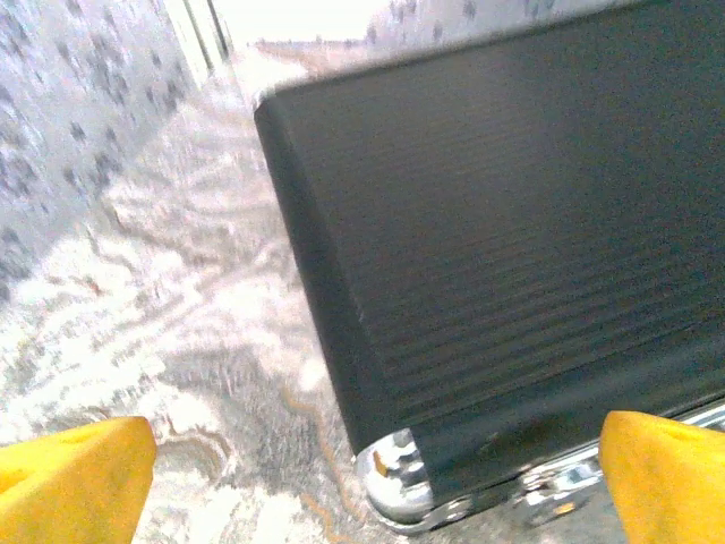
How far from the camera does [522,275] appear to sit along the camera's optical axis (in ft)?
0.436

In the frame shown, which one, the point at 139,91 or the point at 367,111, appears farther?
the point at 139,91

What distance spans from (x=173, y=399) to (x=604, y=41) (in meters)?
0.266

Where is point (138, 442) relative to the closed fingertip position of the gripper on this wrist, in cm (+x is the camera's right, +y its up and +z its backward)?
(-4.7, 0.1, 0.4)

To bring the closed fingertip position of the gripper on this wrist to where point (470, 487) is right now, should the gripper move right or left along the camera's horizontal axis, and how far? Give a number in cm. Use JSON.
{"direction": "right", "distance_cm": 2.3}

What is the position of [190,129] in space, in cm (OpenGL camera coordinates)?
(-13.5, 10.9, -33.8)

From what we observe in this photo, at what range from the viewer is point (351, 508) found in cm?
15.6

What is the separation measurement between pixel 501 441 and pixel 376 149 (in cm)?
12.0

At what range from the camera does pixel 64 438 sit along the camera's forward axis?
0.262ft

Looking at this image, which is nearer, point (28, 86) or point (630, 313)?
point (630, 313)

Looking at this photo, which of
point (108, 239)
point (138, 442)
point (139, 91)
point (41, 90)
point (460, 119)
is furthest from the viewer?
point (139, 91)

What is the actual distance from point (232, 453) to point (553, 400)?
0.405 feet

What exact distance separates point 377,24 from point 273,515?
1.350ft

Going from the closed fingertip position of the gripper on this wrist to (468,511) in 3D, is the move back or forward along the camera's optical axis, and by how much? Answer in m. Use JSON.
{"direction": "forward", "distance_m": 0.032}

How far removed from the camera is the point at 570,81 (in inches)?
7.84

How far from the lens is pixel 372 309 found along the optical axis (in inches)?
5.15

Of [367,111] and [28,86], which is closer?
[367,111]

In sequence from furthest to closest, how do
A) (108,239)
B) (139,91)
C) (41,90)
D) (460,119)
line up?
(139,91) > (41,90) > (108,239) > (460,119)

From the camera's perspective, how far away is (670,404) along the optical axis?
11.5cm

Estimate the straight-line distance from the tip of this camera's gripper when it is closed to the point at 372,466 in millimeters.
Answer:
18

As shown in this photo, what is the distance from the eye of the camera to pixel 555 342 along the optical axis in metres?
0.118

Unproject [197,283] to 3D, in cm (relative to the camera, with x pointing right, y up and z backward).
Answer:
(-9.0, -0.6, -23.4)

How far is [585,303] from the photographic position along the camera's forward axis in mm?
125

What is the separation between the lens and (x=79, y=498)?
7.2 cm

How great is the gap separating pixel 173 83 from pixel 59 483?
0.434 meters

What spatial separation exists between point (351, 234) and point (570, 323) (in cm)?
7.3

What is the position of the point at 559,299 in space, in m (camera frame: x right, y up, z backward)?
(0.054, -0.008, -0.126)
